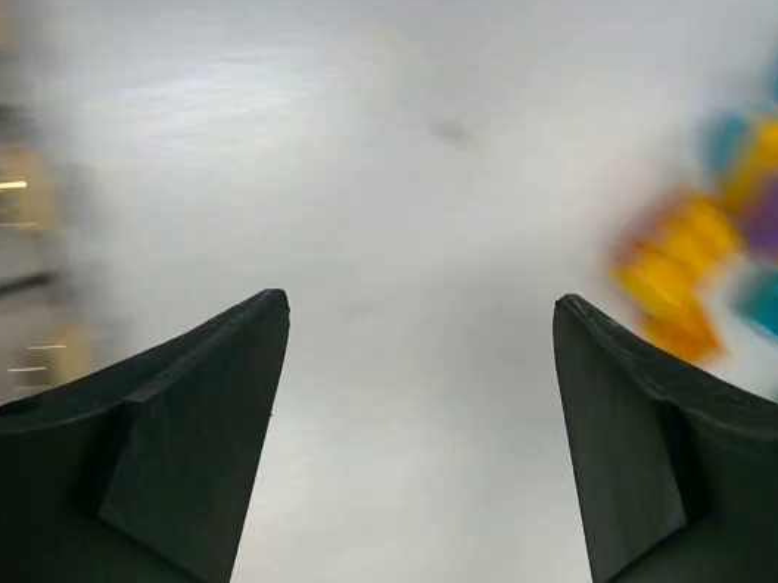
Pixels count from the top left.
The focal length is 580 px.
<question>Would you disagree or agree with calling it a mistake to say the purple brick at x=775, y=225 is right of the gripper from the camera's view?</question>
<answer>disagree</answer>
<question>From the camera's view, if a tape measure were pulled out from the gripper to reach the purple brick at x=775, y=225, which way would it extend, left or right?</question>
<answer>right</answer>
